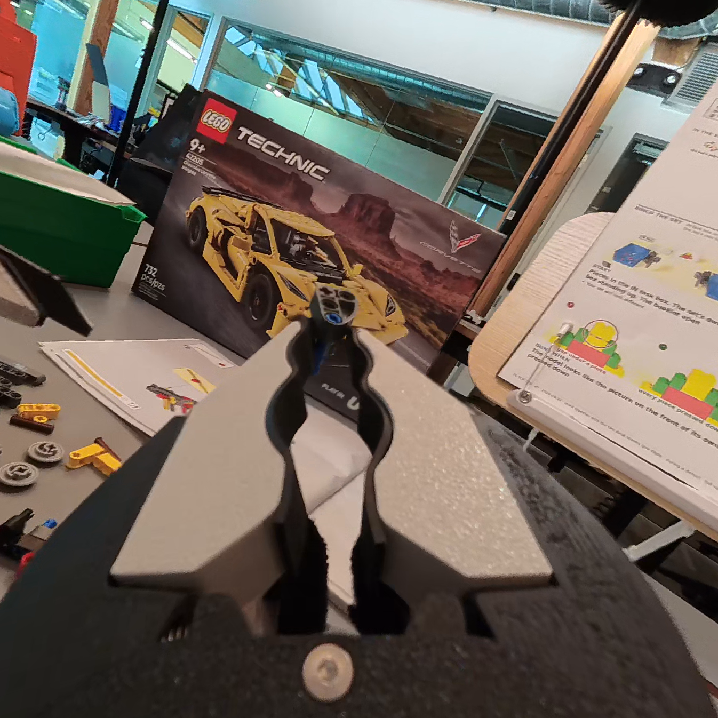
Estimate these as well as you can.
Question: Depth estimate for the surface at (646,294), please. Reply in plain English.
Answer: The camera sees the surface at (646,294) at a depth of 43.3 centimetres.

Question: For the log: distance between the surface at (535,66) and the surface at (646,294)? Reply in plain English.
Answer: Straight-line distance, the surface at (535,66) to the surface at (646,294): 413.2 centimetres.

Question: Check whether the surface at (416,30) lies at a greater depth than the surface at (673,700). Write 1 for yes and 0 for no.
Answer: 1

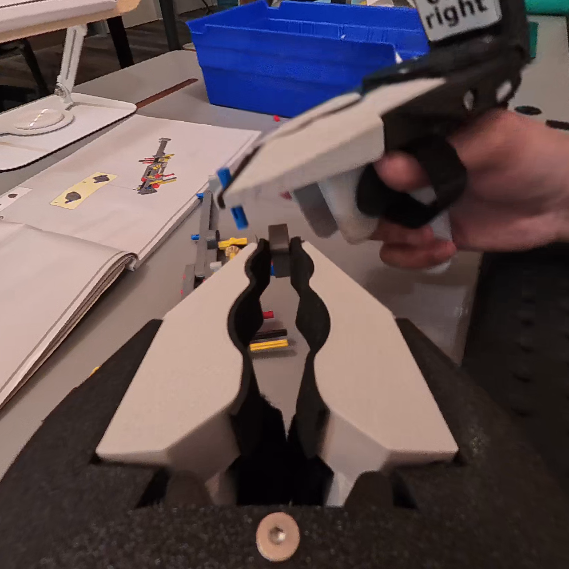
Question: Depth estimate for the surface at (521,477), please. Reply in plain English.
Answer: The camera sees the surface at (521,477) at a depth of 6.1 centimetres.

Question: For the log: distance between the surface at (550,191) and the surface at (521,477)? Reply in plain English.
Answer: Straight-line distance, the surface at (550,191) to the surface at (521,477): 18.6 centimetres.

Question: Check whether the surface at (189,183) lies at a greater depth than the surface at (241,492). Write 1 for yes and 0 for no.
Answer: 1

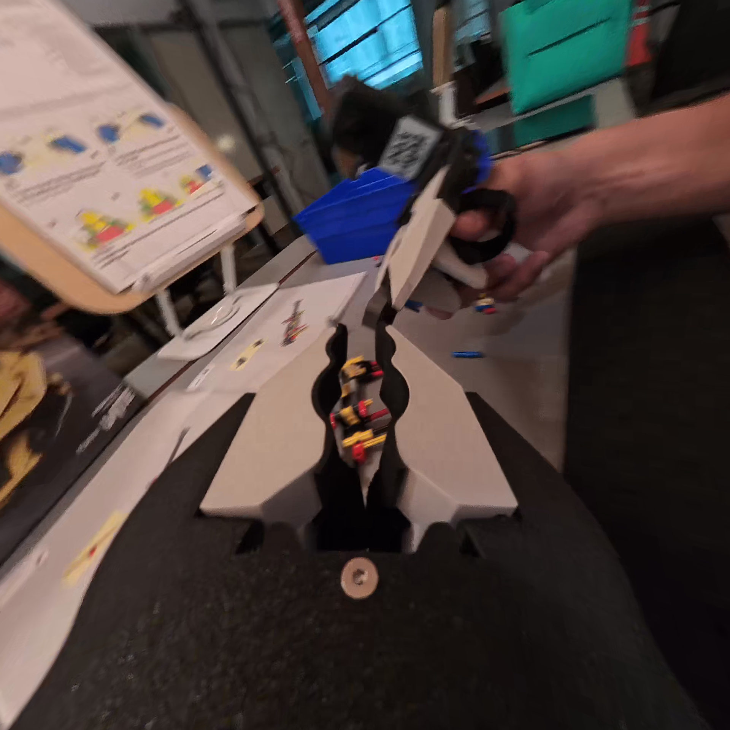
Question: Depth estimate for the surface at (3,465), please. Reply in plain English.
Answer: The camera sees the surface at (3,465) at a depth of 30.5 centimetres.

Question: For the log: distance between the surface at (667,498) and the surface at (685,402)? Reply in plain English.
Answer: Straight-line distance, the surface at (667,498) to the surface at (685,402): 5.8 centimetres.

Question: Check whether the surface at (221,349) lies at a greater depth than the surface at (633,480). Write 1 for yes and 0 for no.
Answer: 1

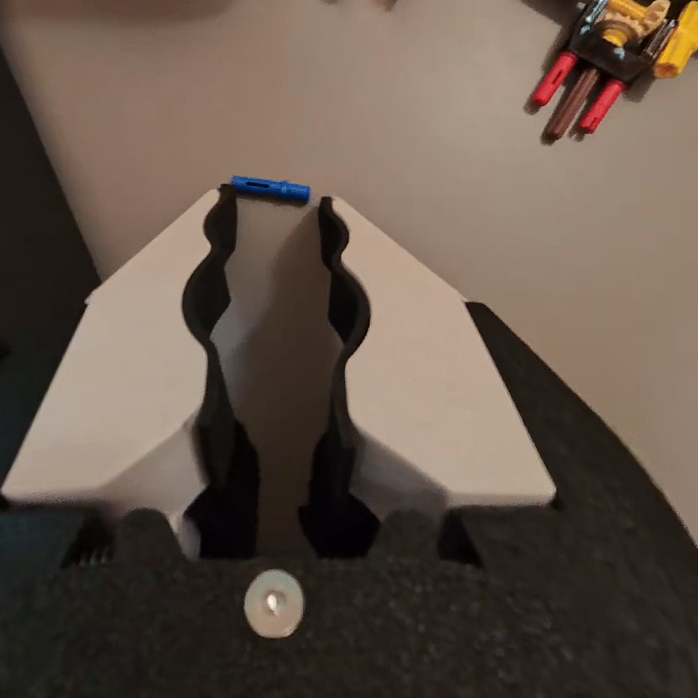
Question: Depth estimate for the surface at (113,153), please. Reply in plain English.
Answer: The camera sees the surface at (113,153) at a depth of 14.1 centimetres.

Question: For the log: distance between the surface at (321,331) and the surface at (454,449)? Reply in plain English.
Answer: Straight-line distance, the surface at (321,331) to the surface at (454,449): 8.5 centimetres.

